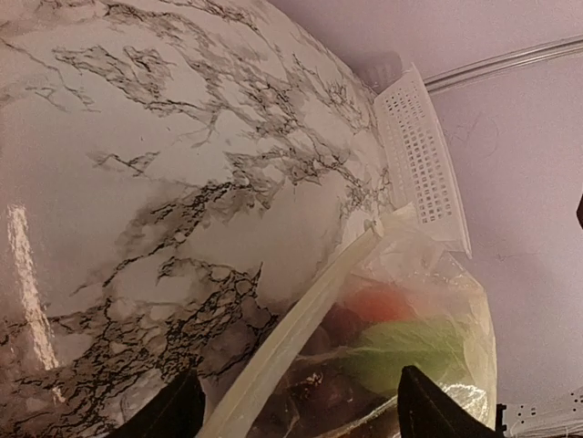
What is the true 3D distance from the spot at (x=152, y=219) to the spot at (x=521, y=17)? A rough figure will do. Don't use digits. sixty-nine centimetres
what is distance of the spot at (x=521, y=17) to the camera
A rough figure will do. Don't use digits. thirty-nine centimetres
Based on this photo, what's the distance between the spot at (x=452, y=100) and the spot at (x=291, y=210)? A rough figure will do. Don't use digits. sixty-five centimetres
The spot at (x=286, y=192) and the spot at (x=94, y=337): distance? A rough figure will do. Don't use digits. seventeen centimetres
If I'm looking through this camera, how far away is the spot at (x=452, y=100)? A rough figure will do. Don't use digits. sixty-five centimetres
